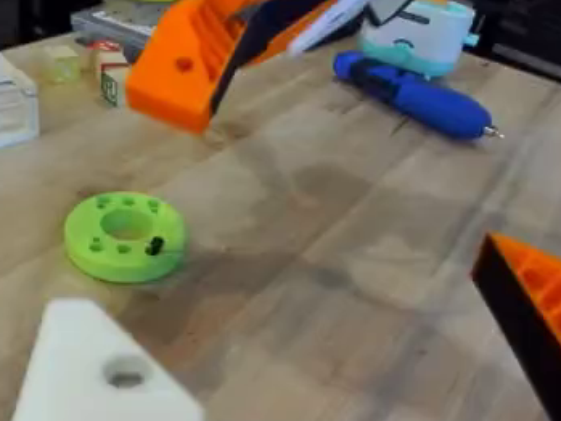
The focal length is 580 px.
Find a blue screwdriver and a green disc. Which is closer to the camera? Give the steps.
Blue screwdriver: pixel (431, 103), depth ≈ 65.0 cm
Green disc: pixel (124, 228), depth ≈ 44.8 cm
Compare the depths: 44.8 < 65.0
Closer: green disc
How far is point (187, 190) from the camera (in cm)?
51.0
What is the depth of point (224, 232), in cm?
46.8
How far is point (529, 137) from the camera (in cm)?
68.4
